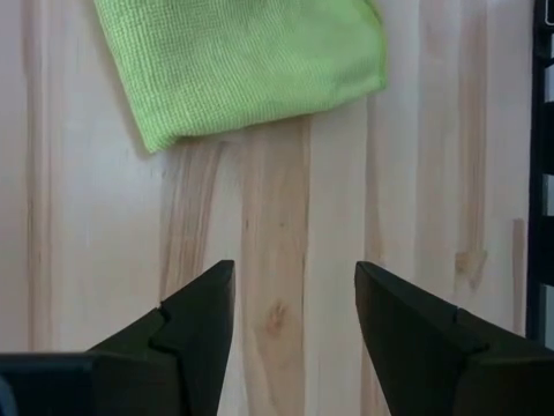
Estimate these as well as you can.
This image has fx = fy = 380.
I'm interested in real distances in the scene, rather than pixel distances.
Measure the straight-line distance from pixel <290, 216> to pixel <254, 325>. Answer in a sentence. The 3D distance between pixel <290, 216> and pixel <254, 325> comes to 6 cm.
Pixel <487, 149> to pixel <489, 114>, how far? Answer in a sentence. The direct distance between pixel <487, 149> and pixel <489, 114> works out to 3 cm.
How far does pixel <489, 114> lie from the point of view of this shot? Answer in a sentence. Measured from the camera, pixel <489, 114> is 31 cm away.
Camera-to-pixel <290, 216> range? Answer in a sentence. The camera is separated from pixel <290, 216> by 22 cm.
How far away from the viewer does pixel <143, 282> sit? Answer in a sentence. Relative to the camera, pixel <143, 282> sits at a depth of 18 cm.
